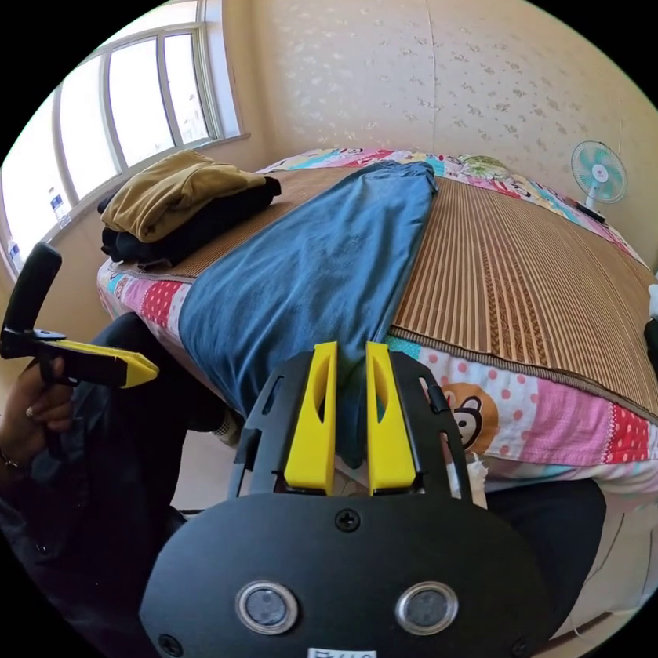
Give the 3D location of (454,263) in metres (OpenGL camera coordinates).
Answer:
(0.172, 0.096, -0.270)

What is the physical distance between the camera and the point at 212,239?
42.0cm

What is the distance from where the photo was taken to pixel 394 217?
34.6cm

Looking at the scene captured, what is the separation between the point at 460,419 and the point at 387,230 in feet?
0.899

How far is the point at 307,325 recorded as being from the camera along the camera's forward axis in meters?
0.200

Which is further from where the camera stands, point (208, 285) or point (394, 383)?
point (208, 285)

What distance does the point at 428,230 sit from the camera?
1.121 ft

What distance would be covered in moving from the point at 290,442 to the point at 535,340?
0.794 feet

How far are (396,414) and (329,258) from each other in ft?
0.711

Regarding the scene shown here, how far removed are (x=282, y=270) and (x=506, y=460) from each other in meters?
0.296

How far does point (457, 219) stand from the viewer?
384 millimetres

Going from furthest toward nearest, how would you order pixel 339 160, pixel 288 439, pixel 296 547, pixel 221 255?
pixel 339 160, pixel 221 255, pixel 288 439, pixel 296 547

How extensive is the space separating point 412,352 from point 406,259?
131 mm

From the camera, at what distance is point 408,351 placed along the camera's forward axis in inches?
7.05

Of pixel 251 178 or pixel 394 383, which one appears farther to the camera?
pixel 251 178

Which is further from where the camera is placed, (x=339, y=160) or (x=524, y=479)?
(x=339, y=160)

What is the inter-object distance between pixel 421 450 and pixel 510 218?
0.630 metres

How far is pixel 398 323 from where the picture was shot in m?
0.198

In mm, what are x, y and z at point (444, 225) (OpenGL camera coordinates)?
(213, 202, -359)

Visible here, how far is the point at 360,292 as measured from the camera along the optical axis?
0.211m

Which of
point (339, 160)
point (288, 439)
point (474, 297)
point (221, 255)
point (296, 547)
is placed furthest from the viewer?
point (339, 160)

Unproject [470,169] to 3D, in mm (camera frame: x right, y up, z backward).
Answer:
(691, 842, -818)

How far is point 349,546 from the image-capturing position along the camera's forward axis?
0.034 meters
